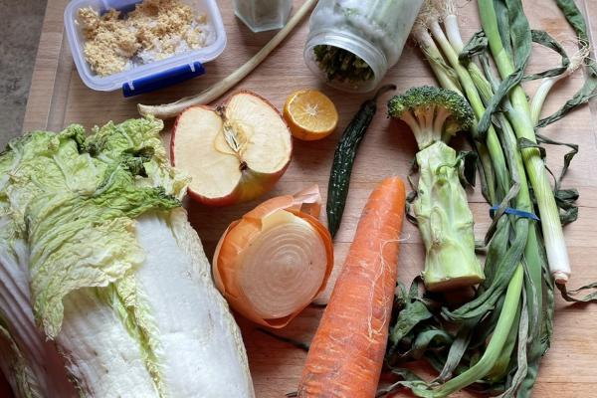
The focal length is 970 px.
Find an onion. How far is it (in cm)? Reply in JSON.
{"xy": [275, 259], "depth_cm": 63.1}
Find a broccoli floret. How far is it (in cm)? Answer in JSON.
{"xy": [432, 113], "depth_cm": 68.2}
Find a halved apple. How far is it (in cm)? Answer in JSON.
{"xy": [231, 149], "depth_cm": 65.2}
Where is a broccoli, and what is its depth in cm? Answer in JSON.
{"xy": [440, 185], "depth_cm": 66.4}
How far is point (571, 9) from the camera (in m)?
0.733
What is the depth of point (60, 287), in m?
0.551
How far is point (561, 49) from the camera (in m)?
0.707
